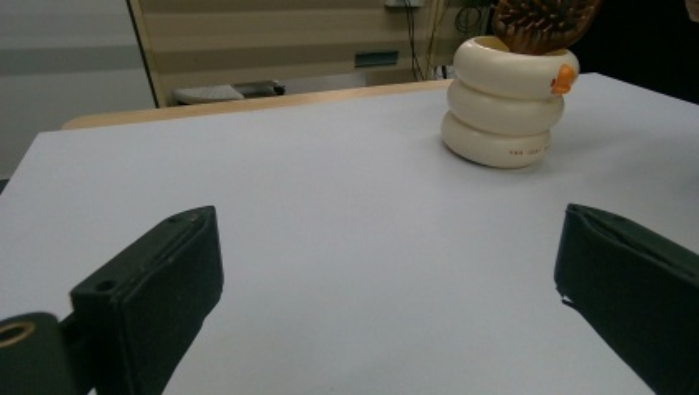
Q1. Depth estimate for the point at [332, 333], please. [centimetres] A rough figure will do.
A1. 18 centimetres

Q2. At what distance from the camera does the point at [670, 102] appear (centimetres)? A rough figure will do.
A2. 51 centimetres

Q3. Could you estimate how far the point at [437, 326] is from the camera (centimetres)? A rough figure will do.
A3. 19 centimetres

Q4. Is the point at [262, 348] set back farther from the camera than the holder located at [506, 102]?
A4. no

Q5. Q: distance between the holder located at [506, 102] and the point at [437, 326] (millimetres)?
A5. 199 millimetres

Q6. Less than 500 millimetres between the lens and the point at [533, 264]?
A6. yes

